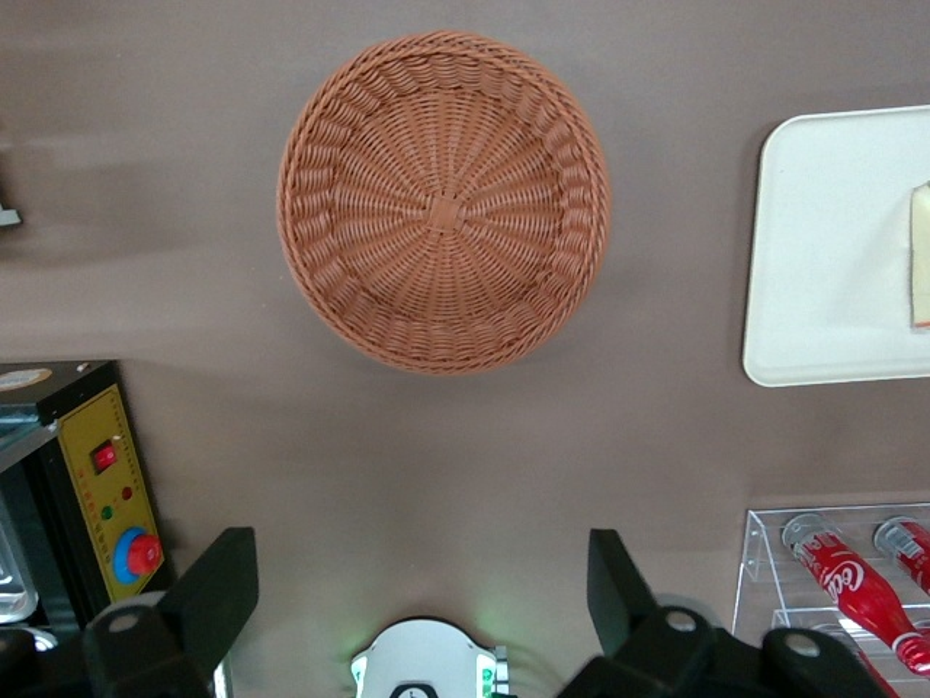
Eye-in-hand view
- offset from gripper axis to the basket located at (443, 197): left 0.4 inches, then up 5.5 inches
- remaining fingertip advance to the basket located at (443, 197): 15.4 inches
